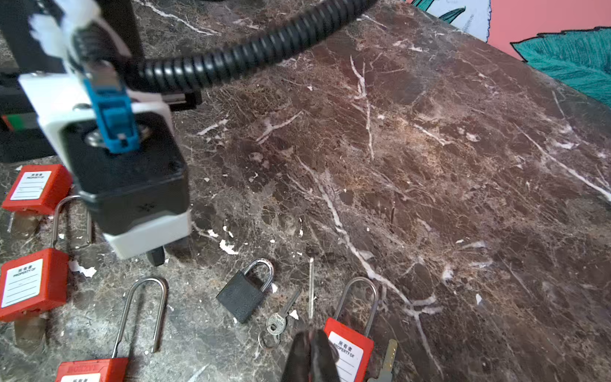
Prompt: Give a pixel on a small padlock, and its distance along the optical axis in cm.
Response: (241, 297), 20.8 cm

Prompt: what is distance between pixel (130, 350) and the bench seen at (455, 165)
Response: 35.7 cm.

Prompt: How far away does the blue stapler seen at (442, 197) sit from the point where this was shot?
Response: Not in the image.

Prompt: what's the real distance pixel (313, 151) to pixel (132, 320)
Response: 23.0 cm.

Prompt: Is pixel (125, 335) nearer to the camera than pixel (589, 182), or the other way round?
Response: Pixel (125, 335).

